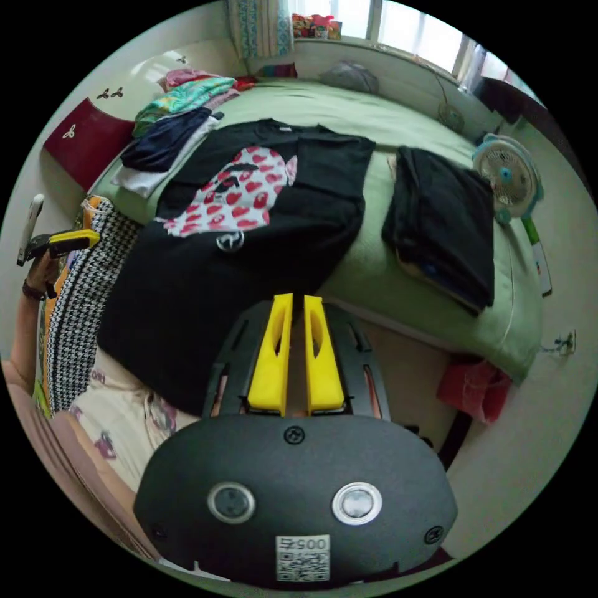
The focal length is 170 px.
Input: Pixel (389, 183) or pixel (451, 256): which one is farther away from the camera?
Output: Pixel (389, 183)
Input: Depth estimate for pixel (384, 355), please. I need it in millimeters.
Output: Roughly 694 mm
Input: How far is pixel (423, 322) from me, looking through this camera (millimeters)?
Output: Roughly 310 mm
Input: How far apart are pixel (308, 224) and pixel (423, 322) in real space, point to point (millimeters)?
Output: Roughly 302 mm
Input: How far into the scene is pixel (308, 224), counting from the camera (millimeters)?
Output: Roughly 274 mm
